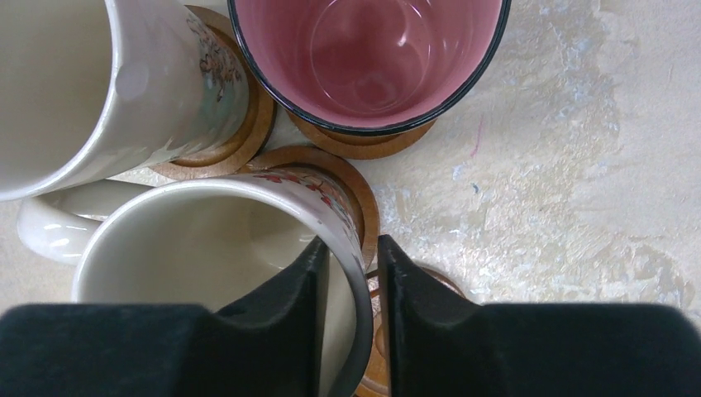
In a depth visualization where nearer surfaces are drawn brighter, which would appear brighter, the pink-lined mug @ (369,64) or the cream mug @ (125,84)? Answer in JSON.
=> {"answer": "the cream mug"}
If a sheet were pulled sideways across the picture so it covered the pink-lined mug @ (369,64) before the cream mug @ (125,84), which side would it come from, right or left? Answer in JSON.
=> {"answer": "right"}
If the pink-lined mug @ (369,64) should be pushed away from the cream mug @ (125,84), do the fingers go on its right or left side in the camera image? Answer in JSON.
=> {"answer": "left"}
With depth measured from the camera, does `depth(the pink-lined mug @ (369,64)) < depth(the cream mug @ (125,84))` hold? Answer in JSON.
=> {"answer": "no"}
